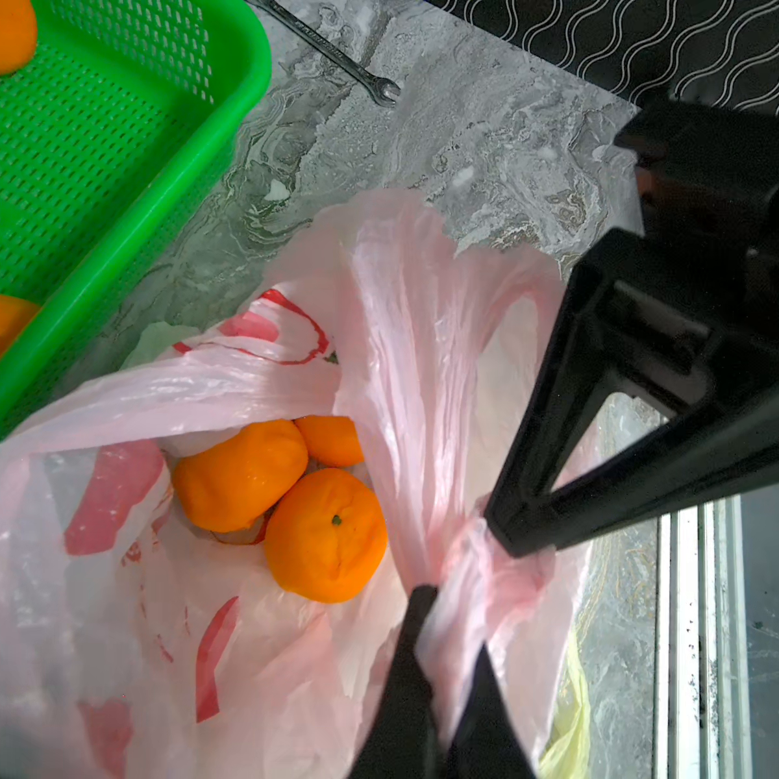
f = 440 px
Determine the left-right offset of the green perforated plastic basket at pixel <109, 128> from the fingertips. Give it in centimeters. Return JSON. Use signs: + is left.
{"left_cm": 26.9}
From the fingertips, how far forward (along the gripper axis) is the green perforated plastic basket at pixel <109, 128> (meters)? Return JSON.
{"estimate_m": 0.327}
